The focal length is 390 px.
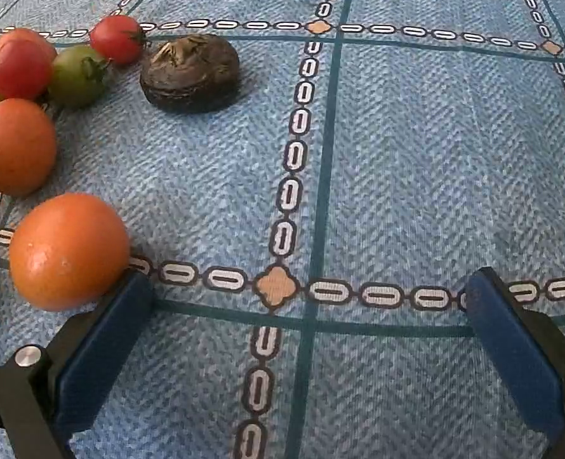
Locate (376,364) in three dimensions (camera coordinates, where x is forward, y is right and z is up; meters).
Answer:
(0.106, 0.026, -0.039)

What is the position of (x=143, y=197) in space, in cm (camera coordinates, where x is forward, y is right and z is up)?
(13.6, -5.1, 1.1)

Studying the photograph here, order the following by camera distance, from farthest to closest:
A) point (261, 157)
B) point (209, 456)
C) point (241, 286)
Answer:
1. point (261, 157)
2. point (241, 286)
3. point (209, 456)

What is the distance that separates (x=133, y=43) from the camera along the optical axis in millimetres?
159

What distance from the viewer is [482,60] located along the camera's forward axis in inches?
6.09

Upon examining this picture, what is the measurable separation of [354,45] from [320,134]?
57 millimetres

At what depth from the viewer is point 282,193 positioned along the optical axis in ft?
0.43

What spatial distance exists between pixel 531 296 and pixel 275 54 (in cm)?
14.5

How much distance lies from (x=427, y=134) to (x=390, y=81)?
0.03 meters

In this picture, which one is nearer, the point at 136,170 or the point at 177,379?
the point at 177,379

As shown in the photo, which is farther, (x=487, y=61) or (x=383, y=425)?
(x=487, y=61)

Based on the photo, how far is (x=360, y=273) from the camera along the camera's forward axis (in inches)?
4.65

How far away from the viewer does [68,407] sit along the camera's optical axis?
65 mm

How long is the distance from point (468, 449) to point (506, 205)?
3.26 inches

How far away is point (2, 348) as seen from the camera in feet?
0.36

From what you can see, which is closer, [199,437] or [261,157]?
[199,437]

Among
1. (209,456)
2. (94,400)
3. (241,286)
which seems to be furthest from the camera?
(241,286)

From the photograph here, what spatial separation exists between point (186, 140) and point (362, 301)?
0.09 meters

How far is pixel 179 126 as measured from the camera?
0.490 ft

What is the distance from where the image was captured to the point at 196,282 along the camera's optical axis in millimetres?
120

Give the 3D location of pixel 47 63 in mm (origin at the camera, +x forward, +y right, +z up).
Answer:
(134, -102, 66)

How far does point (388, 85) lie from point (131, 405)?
0.502 ft

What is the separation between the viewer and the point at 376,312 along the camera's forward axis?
4.43 inches
